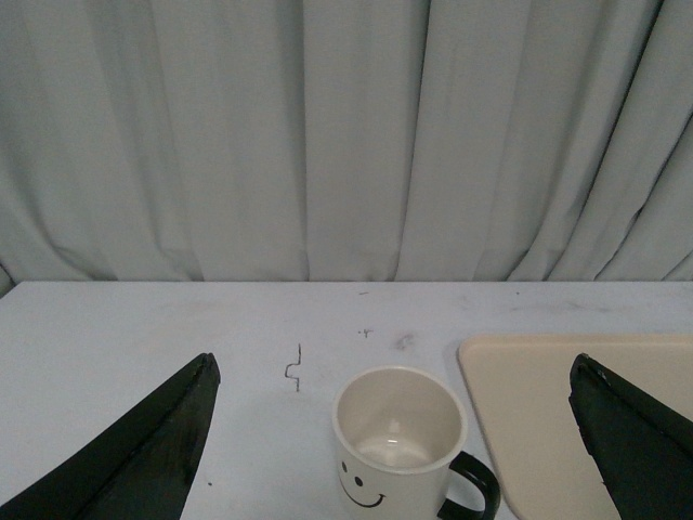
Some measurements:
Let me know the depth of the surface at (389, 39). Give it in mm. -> 409
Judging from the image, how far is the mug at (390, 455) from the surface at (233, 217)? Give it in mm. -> 317
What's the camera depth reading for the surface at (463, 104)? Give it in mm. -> 444
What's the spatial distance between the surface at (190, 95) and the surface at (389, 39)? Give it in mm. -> 204
